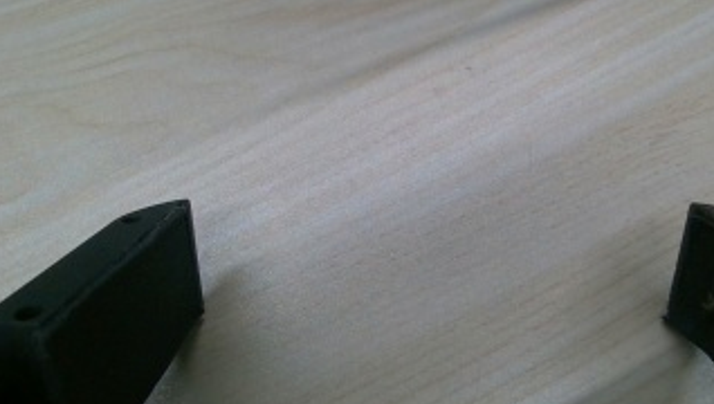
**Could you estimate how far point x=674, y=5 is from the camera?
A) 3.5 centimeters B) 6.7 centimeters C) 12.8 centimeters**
C) 12.8 centimeters

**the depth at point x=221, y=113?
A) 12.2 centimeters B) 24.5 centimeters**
A) 12.2 centimeters

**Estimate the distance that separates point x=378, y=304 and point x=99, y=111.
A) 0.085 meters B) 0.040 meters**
A) 0.085 meters

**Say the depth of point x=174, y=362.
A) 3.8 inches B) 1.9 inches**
A) 3.8 inches

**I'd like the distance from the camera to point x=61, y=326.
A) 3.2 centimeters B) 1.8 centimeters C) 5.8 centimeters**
C) 5.8 centimeters

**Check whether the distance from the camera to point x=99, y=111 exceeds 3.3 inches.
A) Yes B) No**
A) Yes

